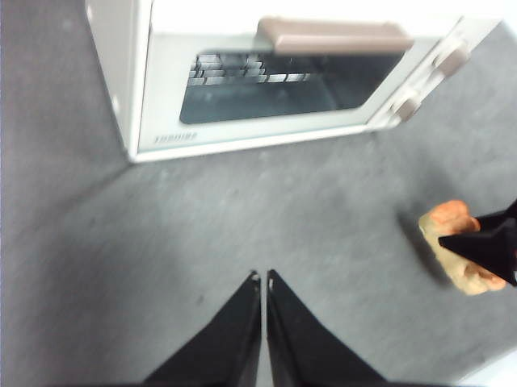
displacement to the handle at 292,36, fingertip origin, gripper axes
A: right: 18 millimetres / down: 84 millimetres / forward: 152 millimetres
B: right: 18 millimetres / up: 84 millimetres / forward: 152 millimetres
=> B
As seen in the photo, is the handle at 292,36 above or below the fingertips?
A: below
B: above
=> B
